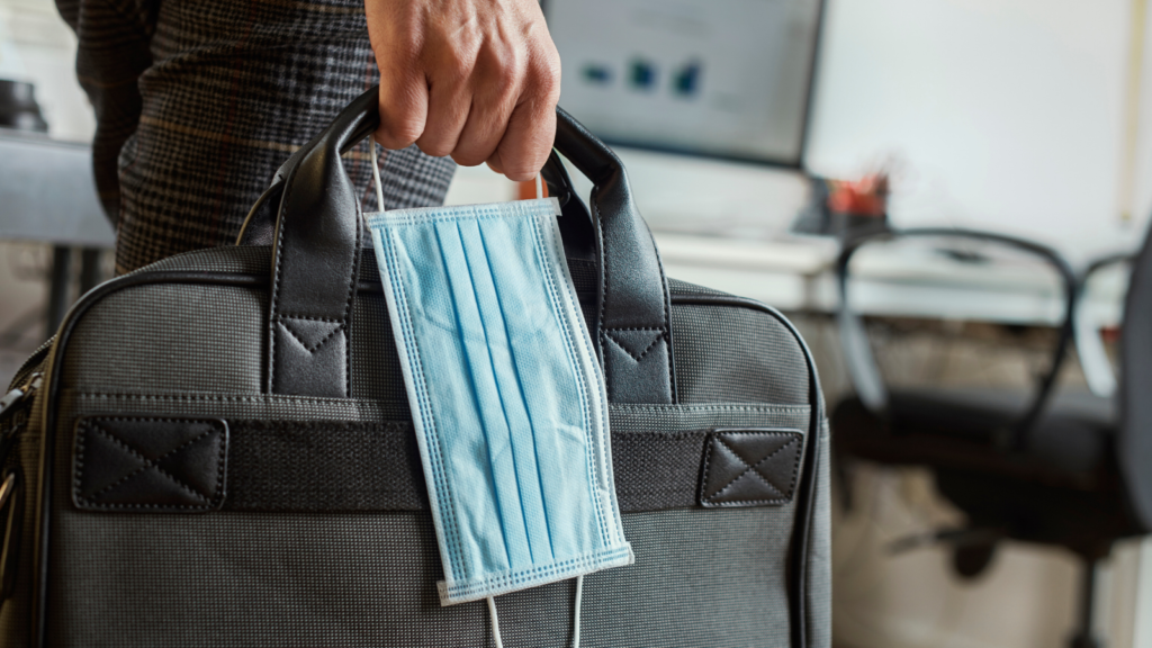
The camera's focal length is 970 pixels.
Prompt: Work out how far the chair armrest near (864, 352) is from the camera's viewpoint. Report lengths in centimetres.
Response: 107.5

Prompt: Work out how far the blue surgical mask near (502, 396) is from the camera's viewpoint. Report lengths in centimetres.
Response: 44.1

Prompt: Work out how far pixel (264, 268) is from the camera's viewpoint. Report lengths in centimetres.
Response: 41.8

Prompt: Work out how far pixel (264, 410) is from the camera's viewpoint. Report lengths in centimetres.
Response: 40.3

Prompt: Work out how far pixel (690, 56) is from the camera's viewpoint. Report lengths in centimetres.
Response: 142.1

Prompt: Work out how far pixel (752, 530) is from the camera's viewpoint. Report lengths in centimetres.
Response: 49.9

